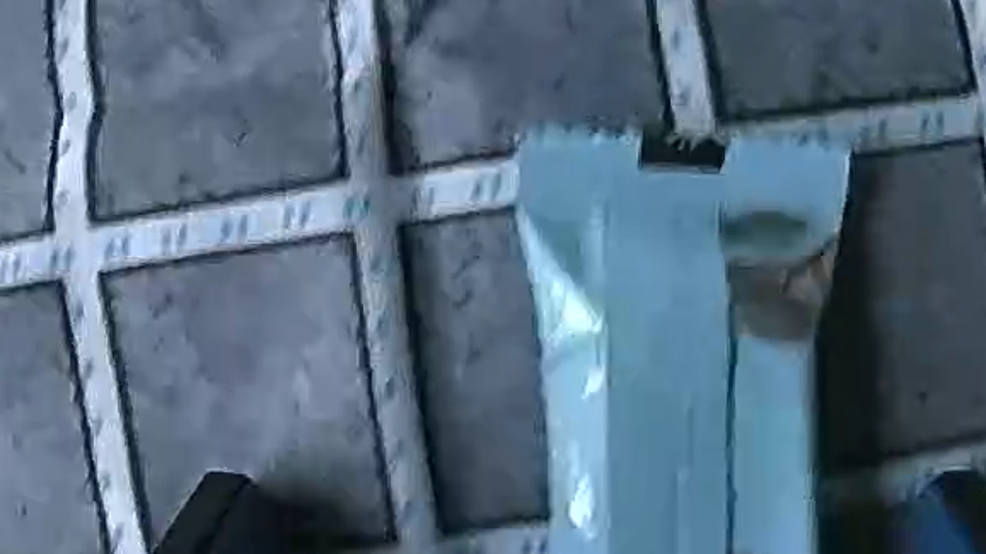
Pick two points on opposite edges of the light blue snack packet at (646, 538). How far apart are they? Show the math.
Actual span: about 2.9 cm
Endpoints: (552, 537), (815, 541)
Apparent span = sqrt((815 - 552)^2 + (541 - 537)^2) = 263 px
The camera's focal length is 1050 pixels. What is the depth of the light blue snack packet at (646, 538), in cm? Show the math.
Distance from the camera = focal length * actual span / apparent span = 1050 * 2.9 / 263 = 11.6 cm
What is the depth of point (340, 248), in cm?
12.3
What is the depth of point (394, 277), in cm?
12.3
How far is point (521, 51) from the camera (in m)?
0.127
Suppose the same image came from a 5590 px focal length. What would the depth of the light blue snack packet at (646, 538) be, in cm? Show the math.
Distance from the camera = focal length * actual span / apparent span = 5590 * 2.9 / 263 = 61.6 cm
